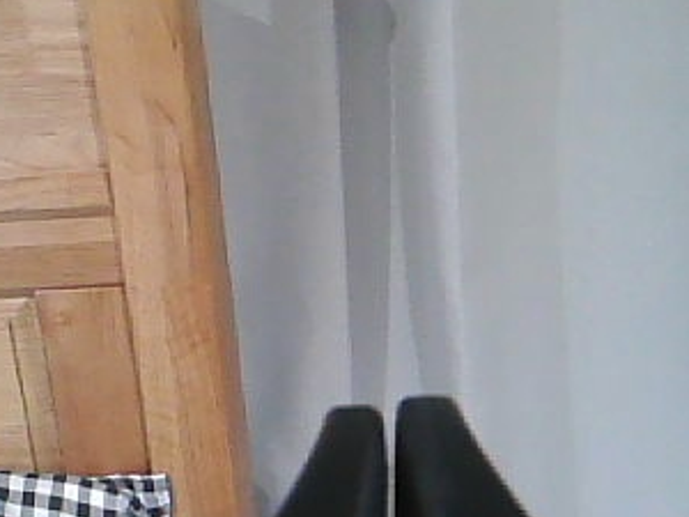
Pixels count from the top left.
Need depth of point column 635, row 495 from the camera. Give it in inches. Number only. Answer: 36.0
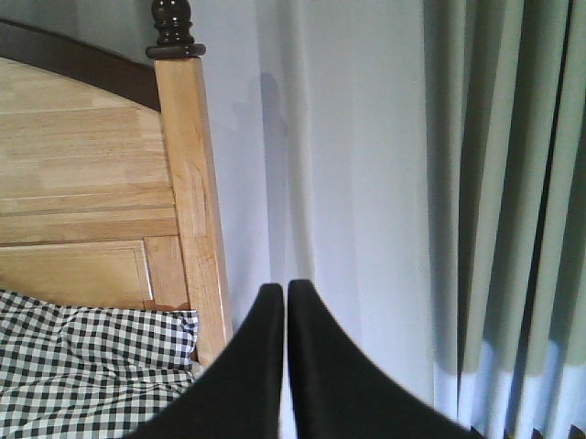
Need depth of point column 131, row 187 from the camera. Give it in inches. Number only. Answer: 30.1
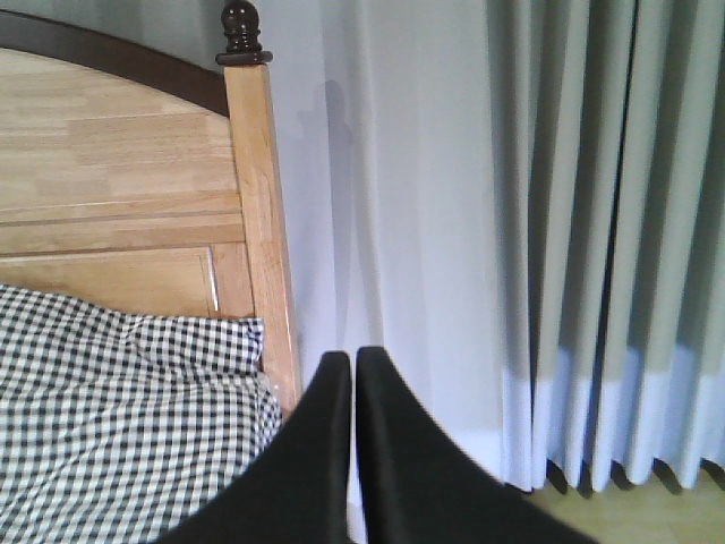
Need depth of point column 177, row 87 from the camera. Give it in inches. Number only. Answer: 35.6
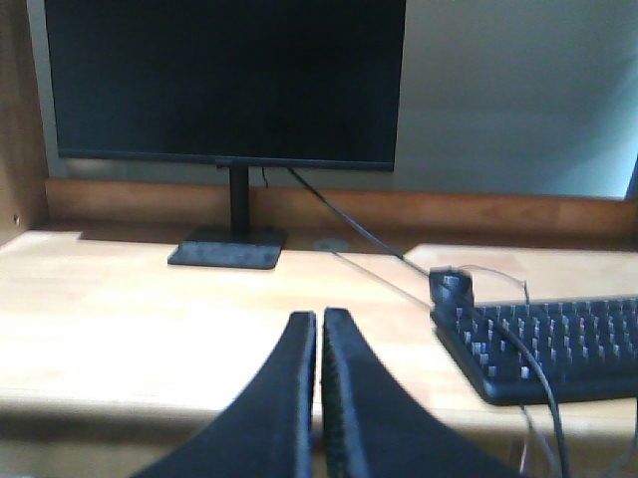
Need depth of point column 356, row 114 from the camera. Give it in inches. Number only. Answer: 29.8
